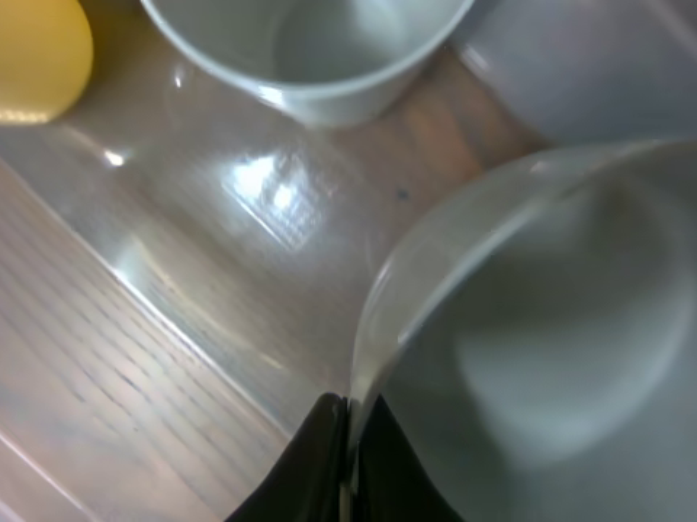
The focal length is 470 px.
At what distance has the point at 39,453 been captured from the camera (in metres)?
0.21

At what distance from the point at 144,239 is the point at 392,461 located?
158 millimetres

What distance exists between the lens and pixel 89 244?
0.19 meters

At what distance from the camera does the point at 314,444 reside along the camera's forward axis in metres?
0.07

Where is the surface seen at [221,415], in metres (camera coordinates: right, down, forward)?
(-0.055, 0.067, 0.203)

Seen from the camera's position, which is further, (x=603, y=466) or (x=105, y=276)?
(x=105, y=276)

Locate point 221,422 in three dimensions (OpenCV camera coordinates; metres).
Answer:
(-0.055, 0.070, 0.203)

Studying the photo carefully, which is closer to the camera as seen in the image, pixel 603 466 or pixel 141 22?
pixel 603 466

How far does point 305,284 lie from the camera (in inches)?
7.63

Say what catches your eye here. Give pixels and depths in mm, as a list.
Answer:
- container floor (177, 290): 196 mm

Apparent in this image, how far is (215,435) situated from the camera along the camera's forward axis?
0.670 ft

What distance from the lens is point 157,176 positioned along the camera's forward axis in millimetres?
190

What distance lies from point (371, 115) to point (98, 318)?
14.2 centimetres

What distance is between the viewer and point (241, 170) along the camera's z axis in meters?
0.19

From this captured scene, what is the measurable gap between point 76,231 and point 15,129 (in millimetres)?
47

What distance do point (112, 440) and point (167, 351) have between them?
0.05 m

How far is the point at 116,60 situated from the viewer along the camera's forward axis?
18.4cm
